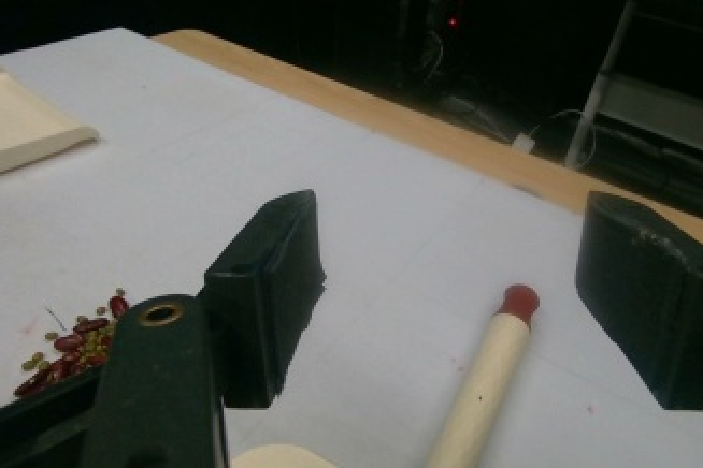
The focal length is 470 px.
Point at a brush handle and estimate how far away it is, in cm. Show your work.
Position in the image: (489, 383)
Endpoints: (466, 372), (505, 390)
Apparent size = sqrt((505 - 466)^2 + (390 - 372)^2) = 43 px
Real size: about 2.1 cm
Distance from the camera = focal length * real size / apparent size = 470 * 2.1 / 43 = 23.0 cm
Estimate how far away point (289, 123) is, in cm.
44.4
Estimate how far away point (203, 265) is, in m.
0.294
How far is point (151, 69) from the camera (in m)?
0.502
